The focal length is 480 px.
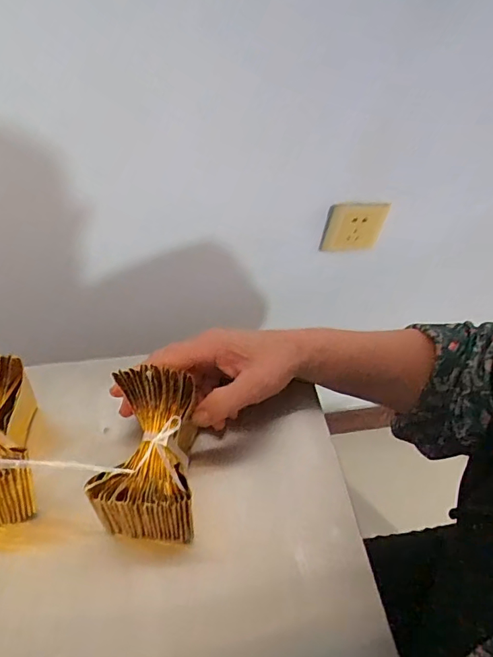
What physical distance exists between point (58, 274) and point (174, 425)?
1.569ft

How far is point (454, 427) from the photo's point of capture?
434mm

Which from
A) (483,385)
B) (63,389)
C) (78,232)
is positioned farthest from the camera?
(78,232)

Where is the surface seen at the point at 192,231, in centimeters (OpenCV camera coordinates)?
(-7.8, -14.0, 69.5)

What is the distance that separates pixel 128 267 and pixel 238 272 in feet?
0.571

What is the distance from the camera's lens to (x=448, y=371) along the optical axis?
0.433 metres

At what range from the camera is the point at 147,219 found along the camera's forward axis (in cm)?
66.5

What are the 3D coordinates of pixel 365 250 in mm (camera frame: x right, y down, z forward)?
(190, -125, 767)

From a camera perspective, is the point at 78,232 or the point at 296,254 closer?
the point at 78,232

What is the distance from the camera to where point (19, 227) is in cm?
66.0

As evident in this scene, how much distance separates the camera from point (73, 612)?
0.538m

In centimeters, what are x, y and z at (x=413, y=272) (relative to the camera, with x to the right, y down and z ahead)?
(28.8, -9.7, 82.5)

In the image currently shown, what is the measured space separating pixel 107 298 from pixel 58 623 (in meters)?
0.462

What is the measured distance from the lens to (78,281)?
2.480 feet

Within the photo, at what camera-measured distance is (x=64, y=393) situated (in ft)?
1.466

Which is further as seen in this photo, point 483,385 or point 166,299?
point 166,299

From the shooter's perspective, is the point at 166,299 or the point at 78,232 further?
the point at 166,299

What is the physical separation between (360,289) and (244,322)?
8.44 inches

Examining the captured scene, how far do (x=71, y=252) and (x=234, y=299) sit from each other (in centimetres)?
27.5

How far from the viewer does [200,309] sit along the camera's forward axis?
0.844m

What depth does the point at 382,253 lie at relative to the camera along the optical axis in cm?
78.0

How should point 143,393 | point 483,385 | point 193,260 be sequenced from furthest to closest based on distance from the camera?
point 193,260 → point 483,385 → point 143,393

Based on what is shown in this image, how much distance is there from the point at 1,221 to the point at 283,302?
17.93 inches
